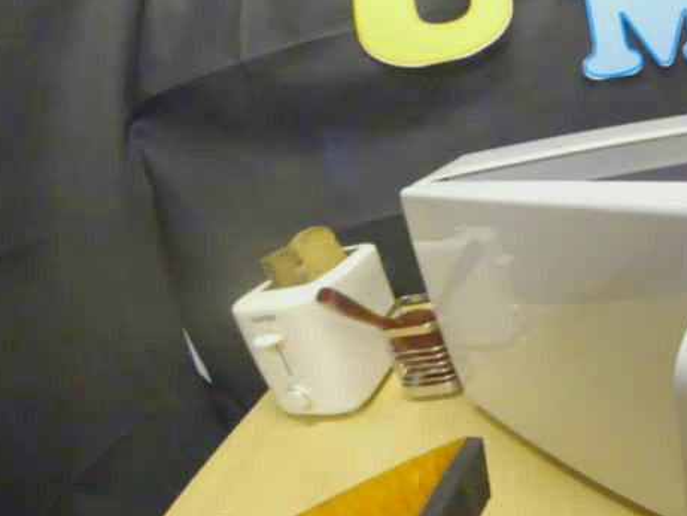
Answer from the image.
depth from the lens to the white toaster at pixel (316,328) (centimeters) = 54
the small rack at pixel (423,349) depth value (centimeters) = 54
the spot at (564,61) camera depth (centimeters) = 74
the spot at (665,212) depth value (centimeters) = 15
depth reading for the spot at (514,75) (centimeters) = 77
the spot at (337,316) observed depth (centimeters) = 56
